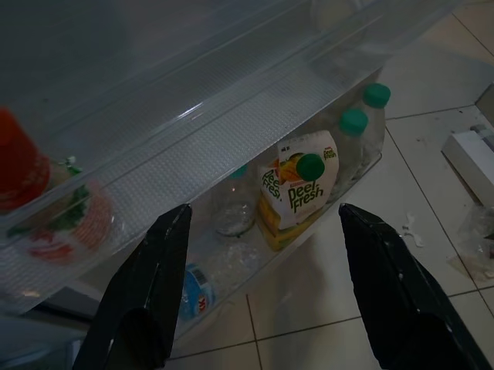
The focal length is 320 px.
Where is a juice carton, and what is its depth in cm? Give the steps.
Location: (296, 193)
Endpoints: (261, 188), (330, 191)
Apparent size = sqrt((330 - 261)**2 + (191 - 188)**2) = 69 px
True size ~ 7.4 cm
Depth = focal length * true size / apparent size = 320 * 7.4 / 69 = 34.3 cm
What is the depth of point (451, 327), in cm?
6.2
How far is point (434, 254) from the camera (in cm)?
80.5
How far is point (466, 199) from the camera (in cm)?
86.5
